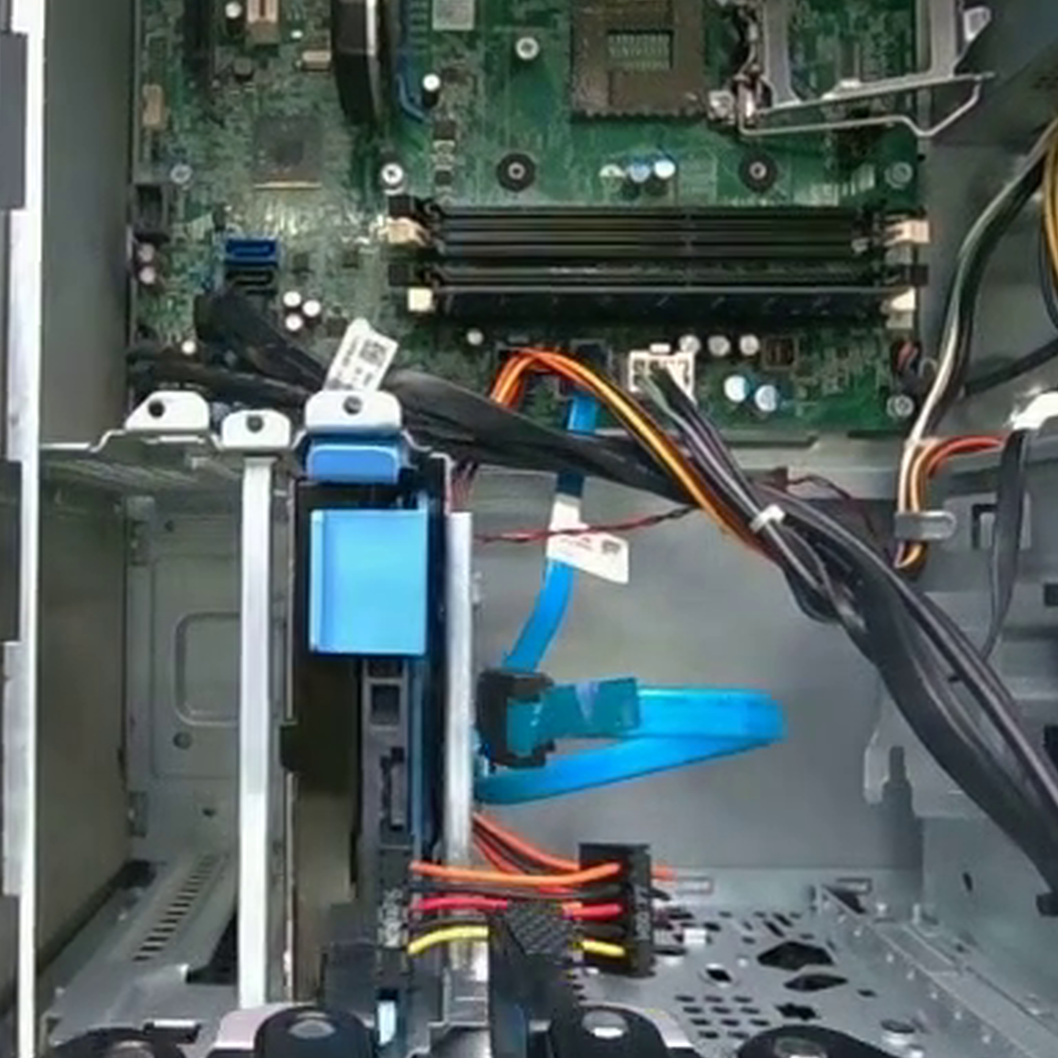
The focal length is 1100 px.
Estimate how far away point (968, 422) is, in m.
0.344
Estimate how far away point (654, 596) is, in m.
0.358
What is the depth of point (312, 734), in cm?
20.5
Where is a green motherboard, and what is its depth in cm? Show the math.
Pixel: (560, 34)
Edge pixels: (139, 150), (916, 150)
Size in the image = 916 − 139 = 777 px
True size ≈ 24.3 cm
Distance = focal length × true size ÷ size in the image = 1100 × 24.3 ÷ 777 = 34.4 cm
